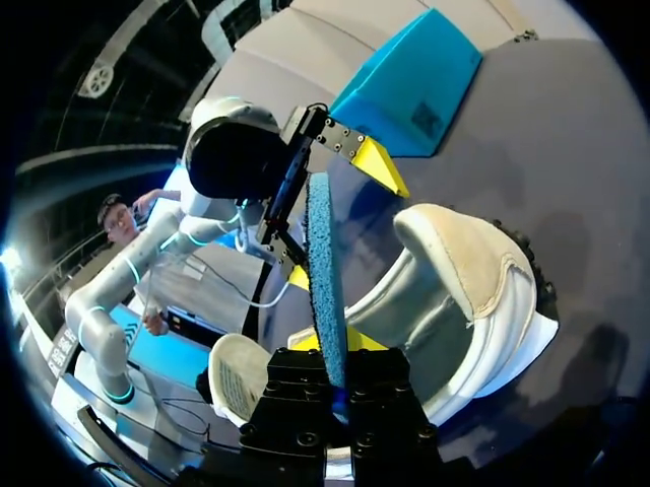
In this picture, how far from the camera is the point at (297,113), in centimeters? The camera is 14.2 cm from the point at (297,113).
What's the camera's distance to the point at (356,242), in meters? 0.357 m.
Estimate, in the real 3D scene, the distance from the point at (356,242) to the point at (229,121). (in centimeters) Just about 27.2 cm.
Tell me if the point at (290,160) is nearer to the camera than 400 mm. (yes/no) yes
